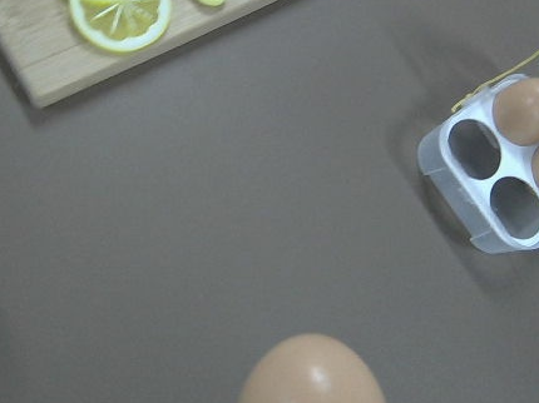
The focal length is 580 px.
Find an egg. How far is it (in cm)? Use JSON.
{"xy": [311, 393], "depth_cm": 14.4}
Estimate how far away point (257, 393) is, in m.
0.150
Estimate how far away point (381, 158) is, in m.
0.401
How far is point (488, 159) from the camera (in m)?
0.399
